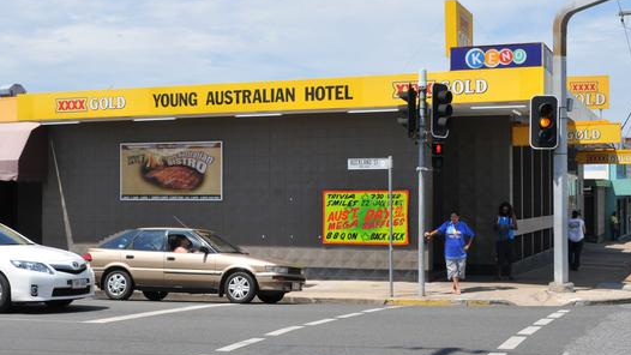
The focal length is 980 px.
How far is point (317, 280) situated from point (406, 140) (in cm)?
382

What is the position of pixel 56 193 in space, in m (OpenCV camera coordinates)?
(-6.63, 0.41, 25.04)

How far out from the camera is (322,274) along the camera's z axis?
889 inches

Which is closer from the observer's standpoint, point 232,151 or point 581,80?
point 232,151

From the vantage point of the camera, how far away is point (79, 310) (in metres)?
15.2

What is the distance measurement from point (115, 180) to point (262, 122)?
4.23 metres

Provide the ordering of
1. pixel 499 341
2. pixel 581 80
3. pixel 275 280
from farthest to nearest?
pixel 581 80 → pixel 275 280 → pixel 499 341

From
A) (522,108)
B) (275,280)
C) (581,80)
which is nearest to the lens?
(275,280)

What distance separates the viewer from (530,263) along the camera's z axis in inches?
1032

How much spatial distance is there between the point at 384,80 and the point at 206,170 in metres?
5.14

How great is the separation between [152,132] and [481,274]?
8742 millimetres

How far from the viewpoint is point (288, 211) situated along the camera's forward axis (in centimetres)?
2287

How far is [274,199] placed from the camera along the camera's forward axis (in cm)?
2296

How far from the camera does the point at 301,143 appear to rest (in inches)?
895

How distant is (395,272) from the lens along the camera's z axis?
22.0m

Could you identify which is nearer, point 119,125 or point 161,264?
point 161,264

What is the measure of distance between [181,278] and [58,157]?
28.3 feet

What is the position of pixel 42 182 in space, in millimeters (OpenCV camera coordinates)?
(-7058, 139, 25252)

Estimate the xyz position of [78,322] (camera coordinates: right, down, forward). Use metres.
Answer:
(-3.22, 1.97, 13.31)

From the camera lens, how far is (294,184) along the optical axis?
22.8 m

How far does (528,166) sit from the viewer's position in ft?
87.8

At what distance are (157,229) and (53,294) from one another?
4193 millimetres

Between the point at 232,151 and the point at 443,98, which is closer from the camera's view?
the point at 443,98
